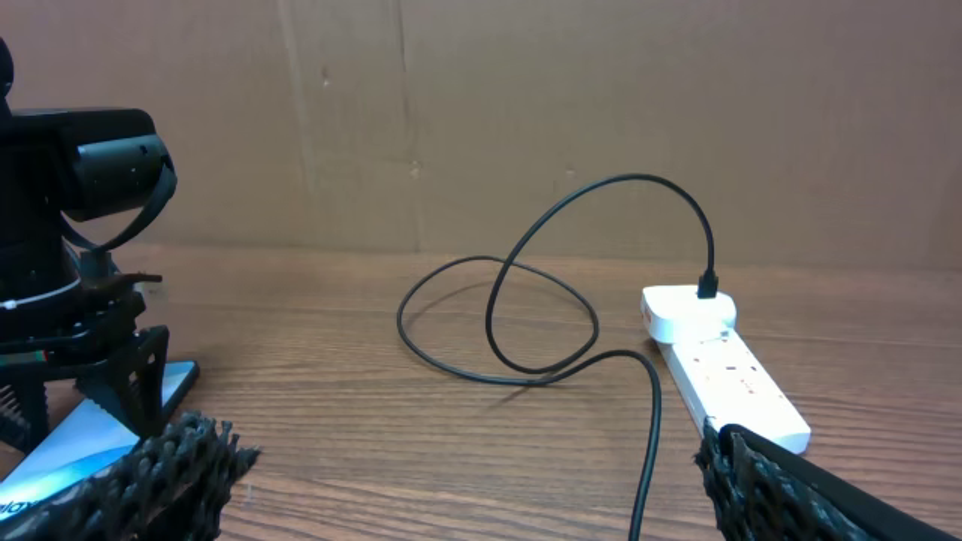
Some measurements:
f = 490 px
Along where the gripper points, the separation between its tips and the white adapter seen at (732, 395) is 0.202 metres.
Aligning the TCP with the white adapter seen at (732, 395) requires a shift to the right.
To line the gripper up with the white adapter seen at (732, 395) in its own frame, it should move 0.179 metres right and 0.152 metres down.
